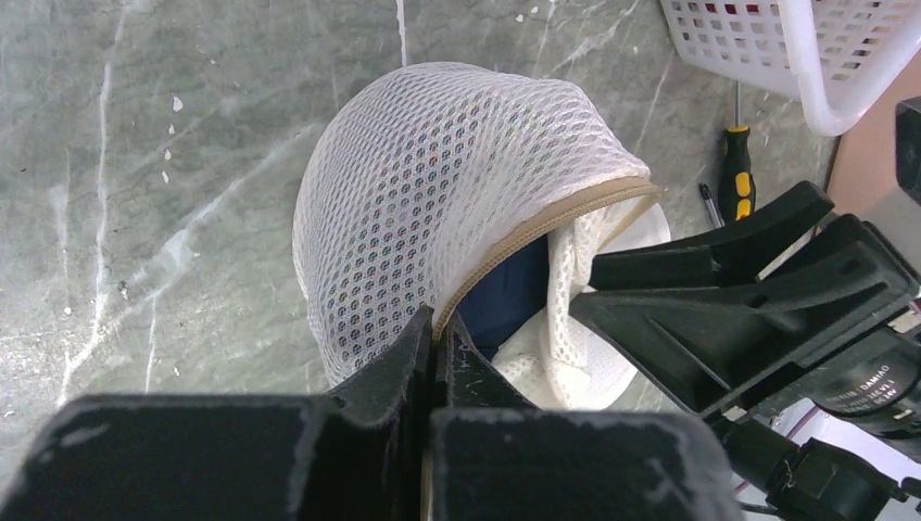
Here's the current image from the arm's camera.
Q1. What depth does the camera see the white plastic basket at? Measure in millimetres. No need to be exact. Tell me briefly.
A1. About 271 mm from the camera.

